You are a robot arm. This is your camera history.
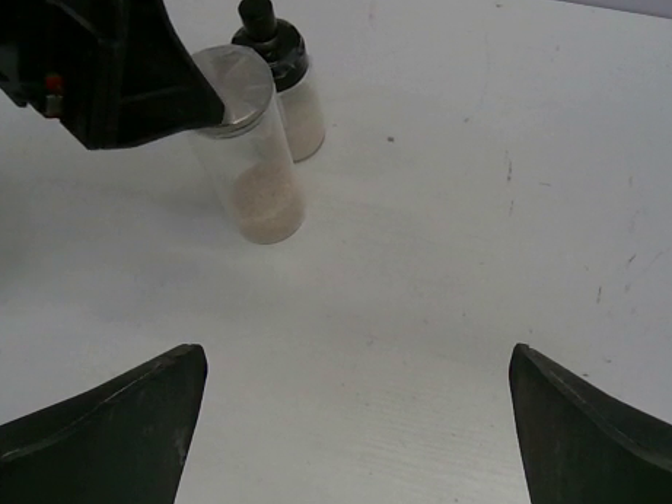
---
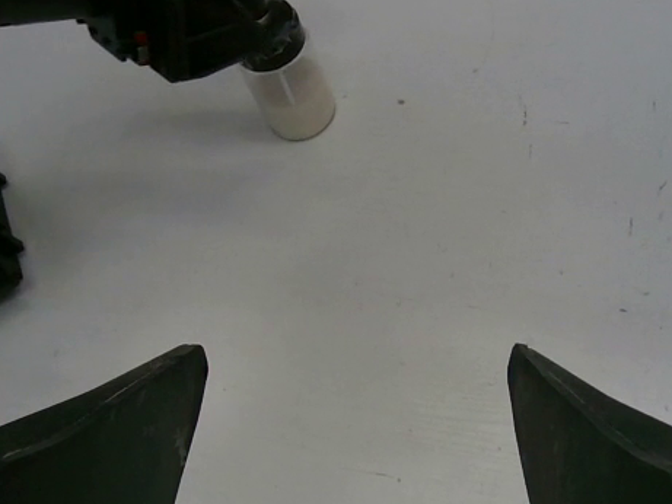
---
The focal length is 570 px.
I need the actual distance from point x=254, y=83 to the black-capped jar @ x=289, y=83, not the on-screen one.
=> 29 mm.
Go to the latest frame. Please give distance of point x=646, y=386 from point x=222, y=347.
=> 320 mm.
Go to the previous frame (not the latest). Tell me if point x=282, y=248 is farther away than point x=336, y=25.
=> No.
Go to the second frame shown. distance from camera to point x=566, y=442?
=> 100 mm.
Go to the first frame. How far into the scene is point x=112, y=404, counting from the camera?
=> 103 mm.
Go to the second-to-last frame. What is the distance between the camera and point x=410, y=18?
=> 606 mm.
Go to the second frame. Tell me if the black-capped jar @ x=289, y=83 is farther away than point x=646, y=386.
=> Yes.
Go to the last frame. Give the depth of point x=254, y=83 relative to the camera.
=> 481 mm.
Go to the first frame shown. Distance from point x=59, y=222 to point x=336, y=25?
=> 333 mm.
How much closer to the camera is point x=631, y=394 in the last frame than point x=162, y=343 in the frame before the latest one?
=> 90 mm.
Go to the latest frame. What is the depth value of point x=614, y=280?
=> 409 mm.
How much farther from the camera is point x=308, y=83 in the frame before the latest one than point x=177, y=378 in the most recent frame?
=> 339 mm.
